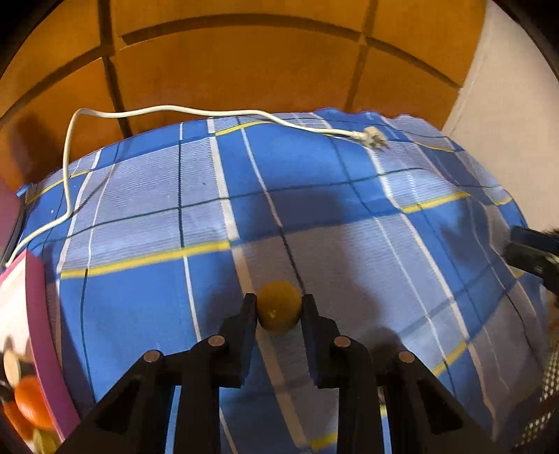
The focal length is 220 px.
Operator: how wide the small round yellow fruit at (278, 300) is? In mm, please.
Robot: 23 millimeters.
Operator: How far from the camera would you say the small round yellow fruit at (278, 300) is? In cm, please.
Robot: 10.8 centimeters.
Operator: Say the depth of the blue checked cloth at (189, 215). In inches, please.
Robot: 6.8 inches.
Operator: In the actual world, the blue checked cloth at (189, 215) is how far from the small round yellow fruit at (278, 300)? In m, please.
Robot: 0.113 meters.
